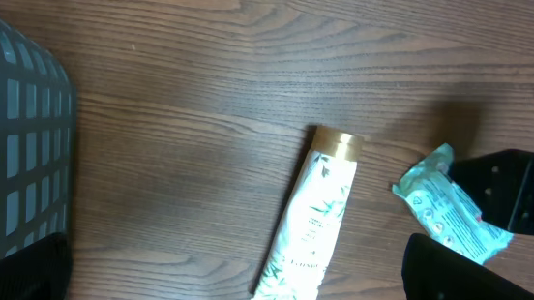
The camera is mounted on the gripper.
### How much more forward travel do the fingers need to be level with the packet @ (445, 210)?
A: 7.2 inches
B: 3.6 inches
A

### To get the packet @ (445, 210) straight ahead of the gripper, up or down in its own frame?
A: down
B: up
A

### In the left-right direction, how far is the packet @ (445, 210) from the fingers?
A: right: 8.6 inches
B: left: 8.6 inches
A

